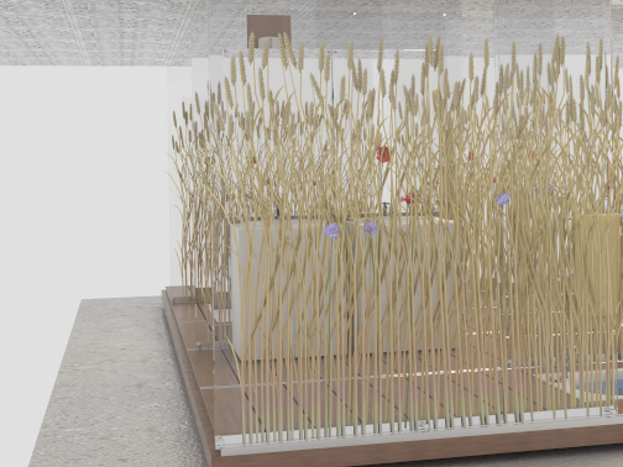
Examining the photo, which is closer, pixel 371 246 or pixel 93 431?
pixel 371 246

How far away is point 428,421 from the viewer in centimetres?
478

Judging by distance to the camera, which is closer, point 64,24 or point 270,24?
point 270,24

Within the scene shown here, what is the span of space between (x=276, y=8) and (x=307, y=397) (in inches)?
64.5

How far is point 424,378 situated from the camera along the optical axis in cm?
476

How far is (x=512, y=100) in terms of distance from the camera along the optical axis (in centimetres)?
475

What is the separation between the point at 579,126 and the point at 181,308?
505 cm

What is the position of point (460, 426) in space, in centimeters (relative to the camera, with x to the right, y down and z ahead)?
(65, 84, 480)

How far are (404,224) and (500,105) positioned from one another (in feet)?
2.21

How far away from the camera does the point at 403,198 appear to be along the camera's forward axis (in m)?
4.70

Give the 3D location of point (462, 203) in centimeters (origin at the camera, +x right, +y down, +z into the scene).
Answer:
(66, -13, 475)

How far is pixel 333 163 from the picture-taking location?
15.2ft

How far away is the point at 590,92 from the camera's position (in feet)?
15.8

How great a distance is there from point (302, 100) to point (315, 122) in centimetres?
11

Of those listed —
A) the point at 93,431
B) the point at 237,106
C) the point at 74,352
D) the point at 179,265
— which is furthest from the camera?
the point at 179,265

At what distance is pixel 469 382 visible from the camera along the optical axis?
4798 mm

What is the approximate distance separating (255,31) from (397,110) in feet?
2.26

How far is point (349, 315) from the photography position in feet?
15.4

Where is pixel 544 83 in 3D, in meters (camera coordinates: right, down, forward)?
(1.03, -0.67, 4.77)

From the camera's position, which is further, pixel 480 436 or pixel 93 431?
pixel 93 431

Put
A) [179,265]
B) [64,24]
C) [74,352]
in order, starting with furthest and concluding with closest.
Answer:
[64,24] → [179,265] → [74,352]

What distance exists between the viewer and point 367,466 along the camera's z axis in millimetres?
4908

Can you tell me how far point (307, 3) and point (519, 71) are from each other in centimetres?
99
